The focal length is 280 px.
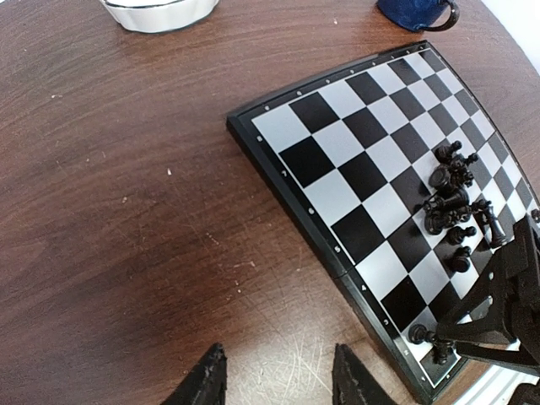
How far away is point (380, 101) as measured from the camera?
23.1 centimetres

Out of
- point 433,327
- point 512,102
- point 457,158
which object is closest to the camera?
point 433,327

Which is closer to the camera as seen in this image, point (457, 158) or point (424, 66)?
point (457, 158)

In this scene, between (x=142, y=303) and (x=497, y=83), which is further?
(x=497, y=83)

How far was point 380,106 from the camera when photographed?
0.752ft

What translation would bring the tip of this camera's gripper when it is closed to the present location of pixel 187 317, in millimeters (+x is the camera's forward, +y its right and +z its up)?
(83, -62, -19)

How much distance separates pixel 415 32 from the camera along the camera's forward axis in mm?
304

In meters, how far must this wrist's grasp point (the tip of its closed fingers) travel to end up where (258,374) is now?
0.10

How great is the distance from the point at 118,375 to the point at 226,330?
0.09 m

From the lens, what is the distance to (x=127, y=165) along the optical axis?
0.19 meters

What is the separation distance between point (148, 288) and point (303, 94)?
0.618ft

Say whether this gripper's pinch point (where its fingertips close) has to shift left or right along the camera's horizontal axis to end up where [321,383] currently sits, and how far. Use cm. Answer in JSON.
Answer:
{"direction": "right", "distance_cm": 3.0}

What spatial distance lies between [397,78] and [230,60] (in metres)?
0.16

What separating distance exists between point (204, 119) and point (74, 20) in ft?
0.76

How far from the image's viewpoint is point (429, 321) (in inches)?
7.38

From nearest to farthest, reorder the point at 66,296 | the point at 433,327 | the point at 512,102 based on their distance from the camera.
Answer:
the point at 66,296 → the point at 433,327 → the point at 512,102

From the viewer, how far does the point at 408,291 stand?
0.626 ft

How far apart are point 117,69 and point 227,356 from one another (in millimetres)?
259

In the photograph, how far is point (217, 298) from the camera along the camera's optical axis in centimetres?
18.3

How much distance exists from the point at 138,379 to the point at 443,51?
492 mm

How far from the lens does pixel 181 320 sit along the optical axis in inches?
6.88

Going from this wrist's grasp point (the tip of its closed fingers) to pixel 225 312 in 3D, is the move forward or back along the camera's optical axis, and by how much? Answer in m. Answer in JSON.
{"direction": "forward", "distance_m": 0.089}

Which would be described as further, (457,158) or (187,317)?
(457,158)

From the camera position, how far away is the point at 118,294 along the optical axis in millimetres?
171

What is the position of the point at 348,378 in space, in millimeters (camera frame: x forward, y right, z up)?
(70, 20, -48)

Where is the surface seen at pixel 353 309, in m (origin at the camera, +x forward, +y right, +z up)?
(0.194, 0.055, -0.072)

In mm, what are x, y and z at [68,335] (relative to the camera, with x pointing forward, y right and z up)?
(155, -152, -91)
